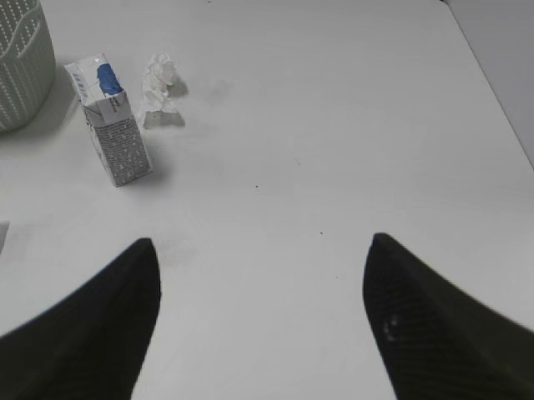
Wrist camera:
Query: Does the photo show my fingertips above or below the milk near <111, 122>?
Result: below
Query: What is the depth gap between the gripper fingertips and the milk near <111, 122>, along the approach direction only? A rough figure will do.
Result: approx. 9 inches
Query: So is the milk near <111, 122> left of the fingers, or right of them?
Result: left
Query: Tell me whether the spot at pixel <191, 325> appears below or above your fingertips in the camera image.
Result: below
